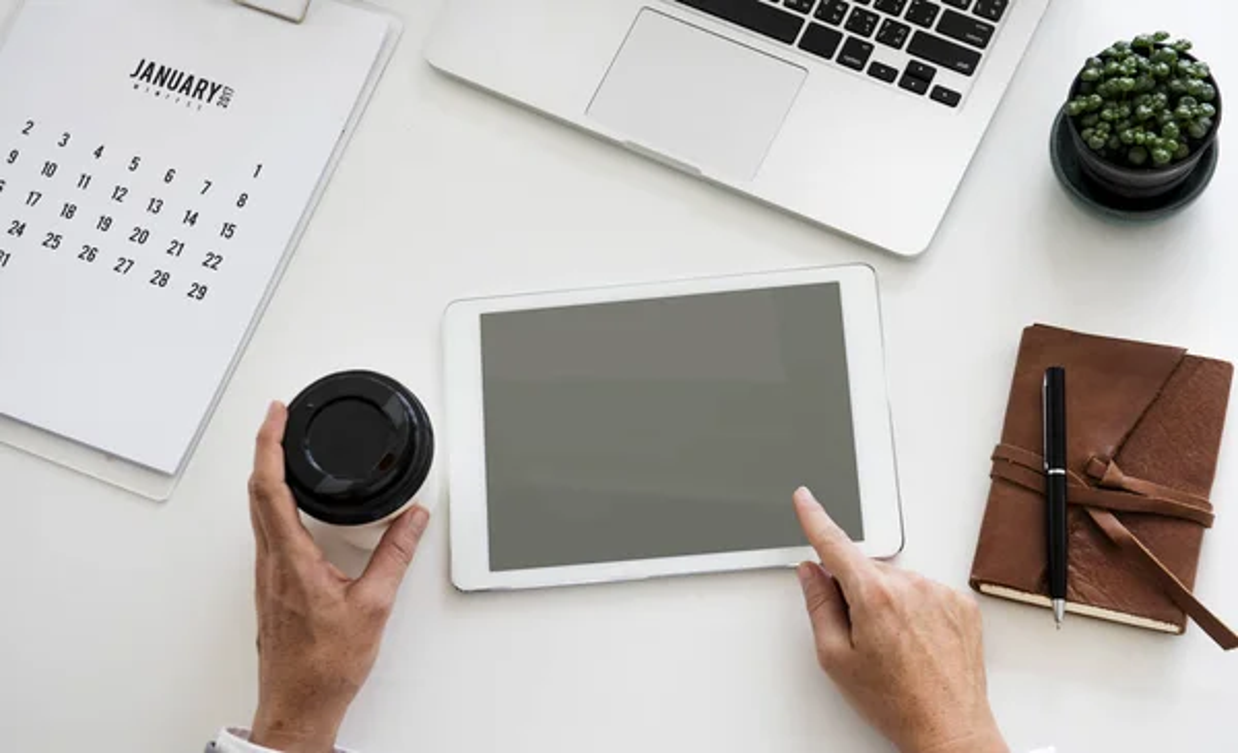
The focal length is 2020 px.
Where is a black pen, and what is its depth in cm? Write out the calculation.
Position in the image: (1055, 485)
Edge pixels: (1055, 366), (1059, 628)
Apparent size = √((1059 - 1055)² + (628 - 366)²) = 262 px
Actual size ≈ 14.3 cm
Distance = focal length · actual size / apparent size = 2020 · 14.3 / 262 = 110.3 cm
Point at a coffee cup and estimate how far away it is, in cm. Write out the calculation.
Position in the image: (357, 452)
Edge pixels: (355, 545), (360, 372)
Apparent size = √((360 - 355)² + (545 - 372)²) = 173 px
Actual size ≈ 9.2 cm
Distance = focal length · actual size / apparent size = 2020 · 9.2 / 173 = 107.4 cm
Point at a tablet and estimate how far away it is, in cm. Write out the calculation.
Position in the image: (663, 428)
Edge pixels: (448, 461), (886, 395)
Apparent size = √((886 - 448)² + (461 - 395)²) = 443 px
Actual size ≈ 24.9 cm
Distance = focal length · actual size / apparent size = 2020 · 24.9 / 443 = 113.5 cm
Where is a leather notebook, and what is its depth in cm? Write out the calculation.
Position in the image: (1111, 481)
Edge pixels: (1102, 617), (1119, 341)
Apparent size = √((1119 - 1102)² + (617 - 341)²) = 277 px
Actual size ≈ 15.1 cm
Distance = focal length · actual size / apparent size = 2020 · 15.1 / 277 = 110.1 cm
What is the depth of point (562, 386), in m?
1.147
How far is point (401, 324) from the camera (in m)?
1.184
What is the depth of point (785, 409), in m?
1.130
